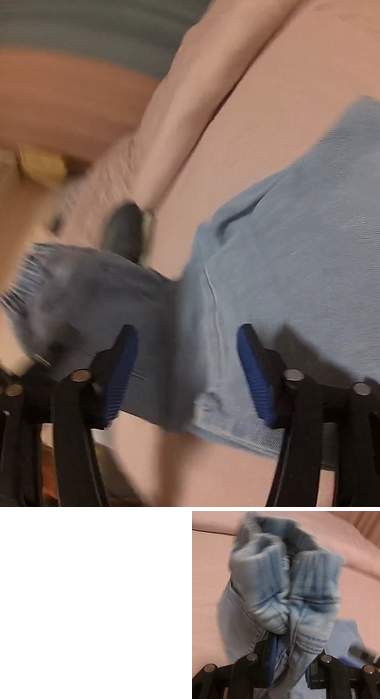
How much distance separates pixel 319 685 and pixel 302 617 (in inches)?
1.62

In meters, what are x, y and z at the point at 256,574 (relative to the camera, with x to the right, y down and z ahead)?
(-0.017, -0.017, 0.077)

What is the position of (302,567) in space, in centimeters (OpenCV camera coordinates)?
(0.9, -2.2, 7.9)

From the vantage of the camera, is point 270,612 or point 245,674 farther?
point 270,612

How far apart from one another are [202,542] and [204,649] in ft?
1.08

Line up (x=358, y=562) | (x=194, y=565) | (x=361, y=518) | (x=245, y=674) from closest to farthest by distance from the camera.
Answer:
(x=245, y=674) → (x=194, y=565) → (x=358, y=562) → (x=361, y=518)

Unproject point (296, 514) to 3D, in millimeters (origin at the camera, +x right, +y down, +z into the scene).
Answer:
(50, -481, 649)

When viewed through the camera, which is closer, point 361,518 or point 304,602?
point 304,602

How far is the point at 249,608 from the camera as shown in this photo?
0.09m

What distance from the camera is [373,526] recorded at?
1104mm

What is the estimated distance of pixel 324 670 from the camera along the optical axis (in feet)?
0.24

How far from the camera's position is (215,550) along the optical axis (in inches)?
13.70

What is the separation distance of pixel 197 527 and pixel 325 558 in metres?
0.46

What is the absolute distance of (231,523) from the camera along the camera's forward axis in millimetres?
360

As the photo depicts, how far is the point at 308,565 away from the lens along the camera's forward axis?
0.08 meters

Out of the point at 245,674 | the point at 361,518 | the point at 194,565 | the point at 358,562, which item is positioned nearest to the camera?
the point at 245,674

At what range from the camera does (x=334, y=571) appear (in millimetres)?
78

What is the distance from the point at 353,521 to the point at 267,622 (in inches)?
56.30

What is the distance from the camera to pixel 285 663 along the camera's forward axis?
9.8cm

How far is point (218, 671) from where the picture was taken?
68 millimetres

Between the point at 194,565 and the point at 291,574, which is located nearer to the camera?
the point at 291,574

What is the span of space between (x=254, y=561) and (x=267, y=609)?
2.9 centimetres

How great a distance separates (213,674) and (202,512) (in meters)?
0.50
